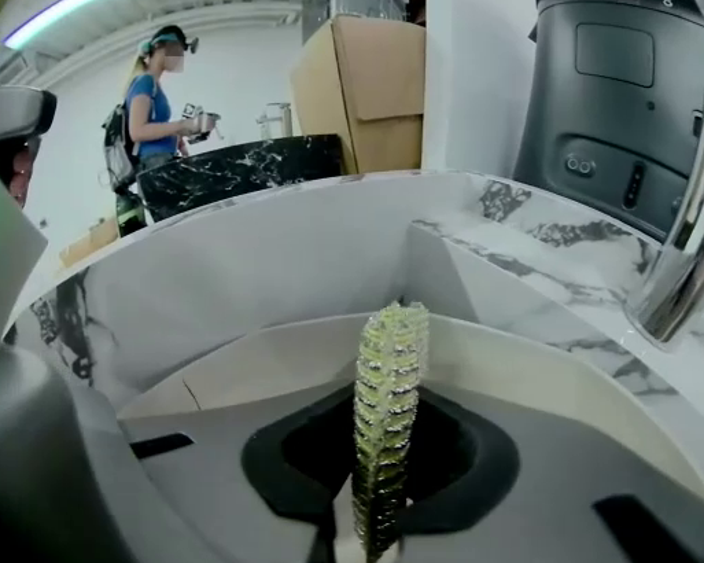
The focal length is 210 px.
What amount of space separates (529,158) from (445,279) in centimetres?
49.6

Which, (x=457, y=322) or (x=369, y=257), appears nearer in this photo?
(x=457, y=322)

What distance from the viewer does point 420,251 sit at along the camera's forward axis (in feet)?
0.573

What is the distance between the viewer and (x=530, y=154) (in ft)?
1.126

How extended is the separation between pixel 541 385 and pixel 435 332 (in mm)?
77

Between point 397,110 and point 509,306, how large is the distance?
0.563 metres

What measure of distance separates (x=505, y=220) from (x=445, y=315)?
0.365ft

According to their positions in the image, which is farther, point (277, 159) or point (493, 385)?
point (277, 159)

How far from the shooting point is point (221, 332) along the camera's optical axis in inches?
5.44

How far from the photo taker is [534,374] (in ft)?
0.298

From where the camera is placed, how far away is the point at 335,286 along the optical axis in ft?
0.559

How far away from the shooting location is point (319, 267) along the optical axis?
15.6 centimetres

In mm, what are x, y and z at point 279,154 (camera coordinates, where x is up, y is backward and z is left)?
(319, -477, 193)

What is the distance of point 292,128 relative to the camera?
2.661 ft

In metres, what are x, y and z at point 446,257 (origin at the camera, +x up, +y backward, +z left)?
(0.019, -0.151, -0.074)

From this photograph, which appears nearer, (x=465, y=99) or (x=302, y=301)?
(x=302, y=301)

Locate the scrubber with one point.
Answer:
[389,416]

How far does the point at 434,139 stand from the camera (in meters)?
0.469
